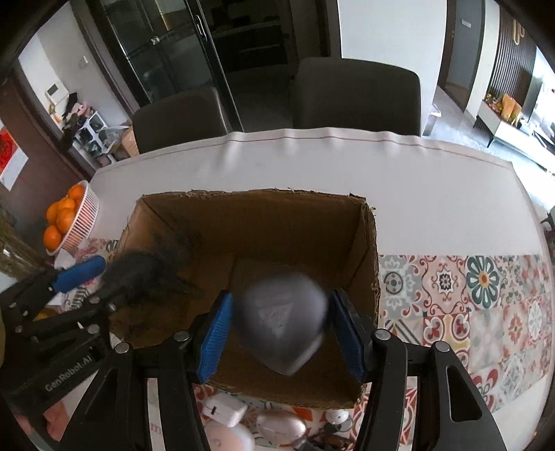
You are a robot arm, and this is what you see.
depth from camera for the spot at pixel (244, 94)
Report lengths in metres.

roughly 2.05 metres

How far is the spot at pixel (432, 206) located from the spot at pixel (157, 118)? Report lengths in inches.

roughly 29 inches

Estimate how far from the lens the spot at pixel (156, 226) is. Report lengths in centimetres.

roughly 22 centimetres

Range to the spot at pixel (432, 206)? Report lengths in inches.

roughly 12 inches

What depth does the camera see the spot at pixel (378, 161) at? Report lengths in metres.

roughly 0.37 metres

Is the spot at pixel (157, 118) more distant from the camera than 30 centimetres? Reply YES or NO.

YES

